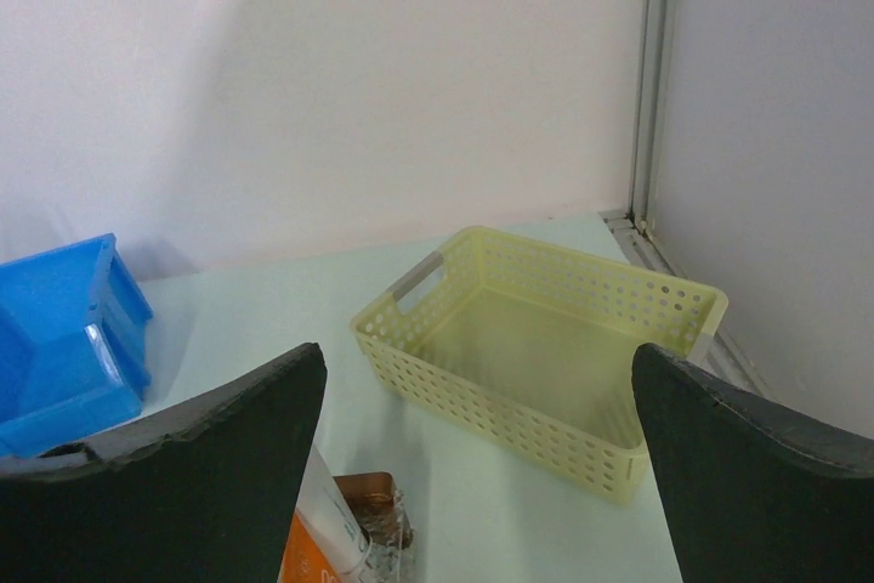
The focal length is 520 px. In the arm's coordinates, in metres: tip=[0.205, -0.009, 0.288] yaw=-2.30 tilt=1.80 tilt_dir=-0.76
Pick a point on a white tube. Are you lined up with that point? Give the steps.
White tube: pixel (324, 513)
Spot straight below the gripper: below the picture
Gap right in the picture ≈ -0.108 m
Gap up in the picture ≈ 0.048 m
Picture right, in the arm's axes = (cos(yaw), sin(yaw)) = (cos(-2.30), sin(-2.30)) = (-0.666, -0.746)
Picture up, in the arm's axes = (-sin(yaw), cos(yaw)) = (0.746, -0.666)
Move = gap right · picture right + gap up · picture up = -0.108 · (-0.666, -0.746) + 0.048 · (0.746, -0.666) = (0.108, 0.049) m
New position = tip + move = (0.205, -0.009) + (0.108, 0.049) = (0.313, 0.040) m
Length of the move = √(0.108² + 0.049²) = 0.119 m
Lined up (within 0.02 m)? 0.119 ≥ 0.02, so no
